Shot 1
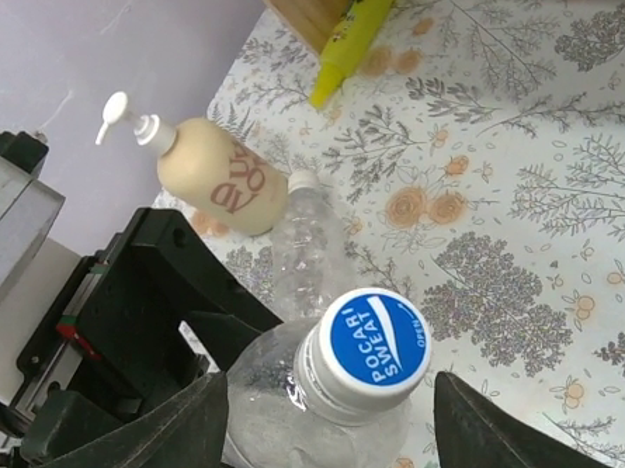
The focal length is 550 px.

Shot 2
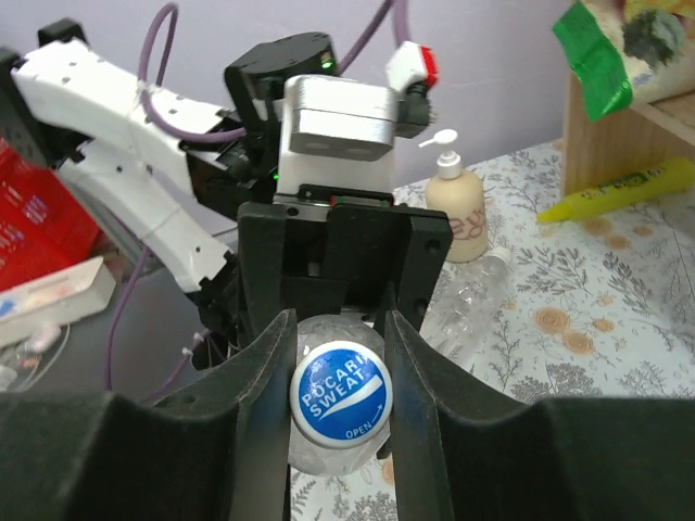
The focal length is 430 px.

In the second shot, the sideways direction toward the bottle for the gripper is right.
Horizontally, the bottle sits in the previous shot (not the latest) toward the left.
